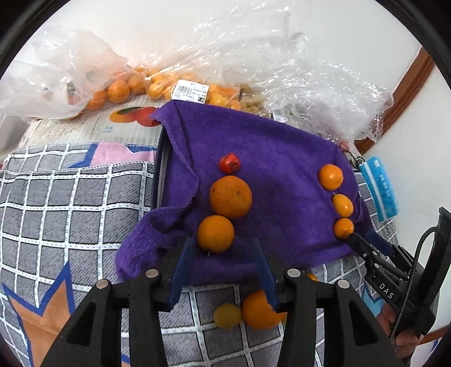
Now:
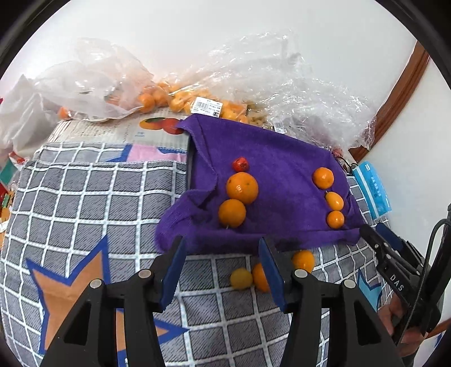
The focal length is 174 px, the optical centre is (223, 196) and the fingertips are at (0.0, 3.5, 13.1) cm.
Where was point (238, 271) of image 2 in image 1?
[224, 307]
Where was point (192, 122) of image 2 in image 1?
[168, 111]
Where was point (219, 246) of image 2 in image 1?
[199, 277]
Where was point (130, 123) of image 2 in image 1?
[99, 117]
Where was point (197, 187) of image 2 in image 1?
[170, 202]
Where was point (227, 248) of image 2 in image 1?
[209, 279]
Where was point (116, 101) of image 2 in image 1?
[76, 95]
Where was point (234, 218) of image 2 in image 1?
[218, 242]
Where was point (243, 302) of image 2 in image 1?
[229, 338]
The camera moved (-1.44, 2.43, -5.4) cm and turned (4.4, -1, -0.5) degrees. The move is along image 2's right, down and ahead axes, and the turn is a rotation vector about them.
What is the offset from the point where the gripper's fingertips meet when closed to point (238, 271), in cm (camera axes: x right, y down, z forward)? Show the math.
Match in image 1: (224, 307)
Lens distortion: too large to triangulate
Depth by eye ≈ 16.7 cm
Right of the camera ≈ 1.6 cm
Down from the camera ≈ 7.8 cm
From the fingertips = (right, down, depth) - fingertips = (1.6, 7.8, 16.7) - (0.0, 3.5, 13.1) = (1.6, 4.3, 3.6) cm
Would closing now pinch that exact spot? no
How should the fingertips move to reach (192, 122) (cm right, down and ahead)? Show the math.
Match in image 1: (168, 111)
Lens distortion: too large to triangulate
Depth by eye ≈ 24.4 cm
Right of the camera ≈ -4.6 cm
Down from the camera ≈ -11.1 cm
From the fingertips = (right, down, depth) - fingertips = (-4.6, -11.1, 24.4) - (0.0, 3.5, 13.1) = (-4.6, -14.6, 11.3) cm
Would closing now pinch that exact spot? no
